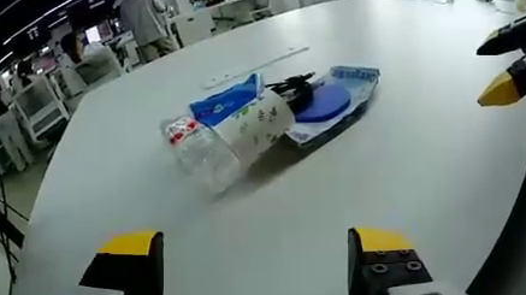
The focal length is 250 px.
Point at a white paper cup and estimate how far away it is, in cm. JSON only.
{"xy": [252, 129], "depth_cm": 27.1}
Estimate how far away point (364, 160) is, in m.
0.270
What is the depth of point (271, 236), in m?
0.221
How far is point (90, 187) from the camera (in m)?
0.355
